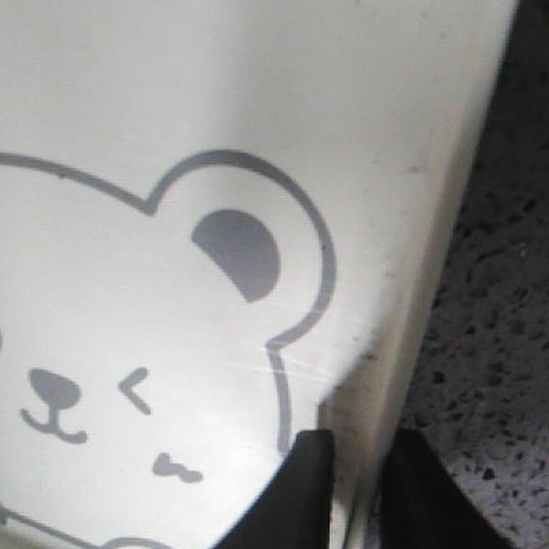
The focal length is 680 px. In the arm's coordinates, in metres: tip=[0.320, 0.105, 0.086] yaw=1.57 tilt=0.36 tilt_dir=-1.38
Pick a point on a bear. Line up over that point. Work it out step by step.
Bear: at (109, 403)
Spot straight below the gripper: (371, 456)
Error right in the picture ≈ -0.060 m
Error up in the picture ≈ -0.004 m
Picture right, in the arm's axes = (cos(yaw), sin(yaw)) = (cos(1.57), sin(1.57)) = (0.001, 1.000)
Picture up, in the arm's axes = (-sin(yaw), cos(yaw)) = (-1.000, 0.001)
Move = error right × picture right + error up × picture up = -0.060 × (0.001, 1.000) + (-0.004) × (-1.000, 0.001) = (0.004, -0.060) m
Target = tip + move = (0.320, 0.105) + (0.004, -0.060) = (0.324, 0.045) m
Distance to move = √(0.004² + (-0.060)²) = 0.060 m
Lined up already (within 0.02 m)? 0.060 ≥ 0.02, so no
